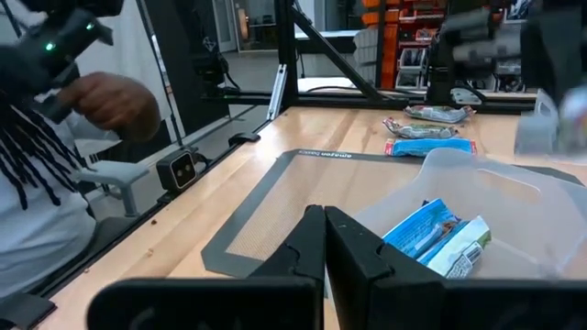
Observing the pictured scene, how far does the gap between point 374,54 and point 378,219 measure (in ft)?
9.37

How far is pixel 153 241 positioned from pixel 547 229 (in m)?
0.40

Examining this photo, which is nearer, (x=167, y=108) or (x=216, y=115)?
(x=167, y=108)

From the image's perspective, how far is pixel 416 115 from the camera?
2.087 ft

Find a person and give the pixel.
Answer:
[55,174]

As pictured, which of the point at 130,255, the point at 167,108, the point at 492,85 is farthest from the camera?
the point at 167,108

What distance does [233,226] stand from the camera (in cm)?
35.4

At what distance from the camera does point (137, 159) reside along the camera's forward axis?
8.173 feet

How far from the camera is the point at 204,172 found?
0.48 m

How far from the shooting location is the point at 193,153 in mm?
453

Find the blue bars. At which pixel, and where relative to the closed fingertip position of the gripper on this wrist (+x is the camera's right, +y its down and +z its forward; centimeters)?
[431,233], offset (12.4, 4.5, 18.3)

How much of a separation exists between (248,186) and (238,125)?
311.3 cm

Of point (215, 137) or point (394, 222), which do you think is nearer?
point (394, 222)

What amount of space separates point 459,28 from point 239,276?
0.973 ft

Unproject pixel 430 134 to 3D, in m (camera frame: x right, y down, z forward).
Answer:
(0.243, -0.061, 0.531)

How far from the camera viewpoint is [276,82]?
2.447 ft

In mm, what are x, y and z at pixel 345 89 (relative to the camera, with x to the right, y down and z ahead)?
(139, -218, 821)

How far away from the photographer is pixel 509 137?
52.6 centimetres

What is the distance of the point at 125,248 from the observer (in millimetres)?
331
